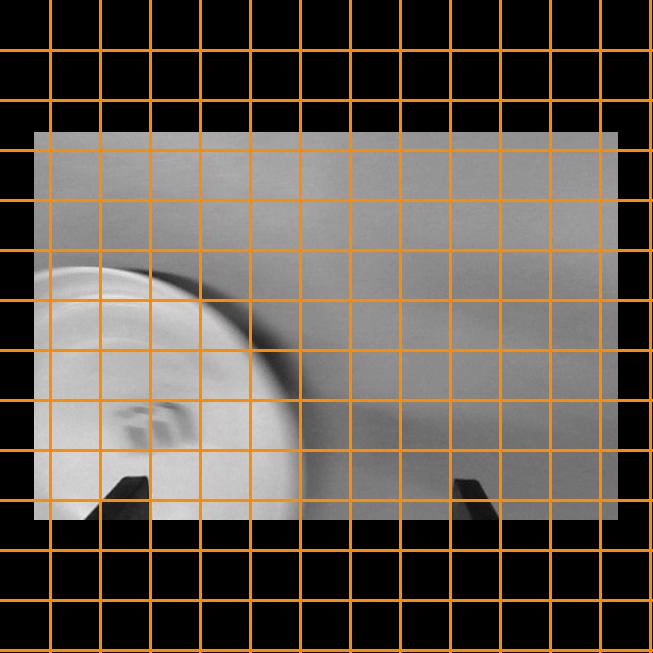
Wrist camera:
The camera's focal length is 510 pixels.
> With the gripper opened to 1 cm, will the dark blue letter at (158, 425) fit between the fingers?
nope
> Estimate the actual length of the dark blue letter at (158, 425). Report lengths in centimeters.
roughly 3.8 cm
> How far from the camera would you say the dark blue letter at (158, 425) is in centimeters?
roughly 27.1 cm
